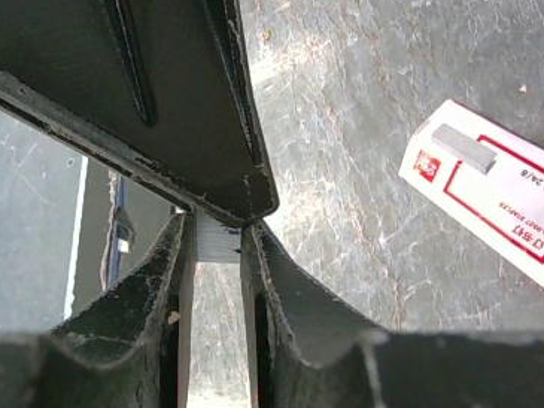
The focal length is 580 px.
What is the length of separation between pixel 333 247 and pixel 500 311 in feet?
0.265

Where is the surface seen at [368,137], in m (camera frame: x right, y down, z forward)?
(0.045, -0.031, 0.273)

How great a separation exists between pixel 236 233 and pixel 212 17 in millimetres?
54

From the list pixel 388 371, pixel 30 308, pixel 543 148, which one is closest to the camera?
pixel 388 371

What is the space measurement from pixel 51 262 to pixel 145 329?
429 millimetres

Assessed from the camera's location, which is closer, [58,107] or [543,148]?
[58,107]

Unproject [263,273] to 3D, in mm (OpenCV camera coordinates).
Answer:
(-2, 12, 106)

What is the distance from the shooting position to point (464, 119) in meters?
0.222

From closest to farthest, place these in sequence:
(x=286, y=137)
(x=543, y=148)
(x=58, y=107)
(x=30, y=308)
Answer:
(x=58, y=107) → (x=543, y=148) → (x=286, y=137) → (x=30, y=308)

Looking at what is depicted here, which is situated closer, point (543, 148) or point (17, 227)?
point (543, 148)

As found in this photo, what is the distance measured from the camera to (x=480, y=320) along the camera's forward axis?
224mm

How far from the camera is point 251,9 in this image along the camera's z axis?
13.88 inches

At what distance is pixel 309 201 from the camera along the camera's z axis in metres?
0.292

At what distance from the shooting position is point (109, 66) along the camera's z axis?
0.116m

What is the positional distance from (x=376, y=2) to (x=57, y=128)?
0.696 feet

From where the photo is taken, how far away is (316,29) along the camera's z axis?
309 mm

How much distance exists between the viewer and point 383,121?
0.269 m

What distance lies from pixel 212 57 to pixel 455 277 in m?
0.149

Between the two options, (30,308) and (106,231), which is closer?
(106,231)

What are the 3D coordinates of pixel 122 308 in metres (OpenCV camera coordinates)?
(-0.023, 0.016, 0.089)

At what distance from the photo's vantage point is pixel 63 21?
0.362 ft

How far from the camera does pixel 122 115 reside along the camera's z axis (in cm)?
11.9
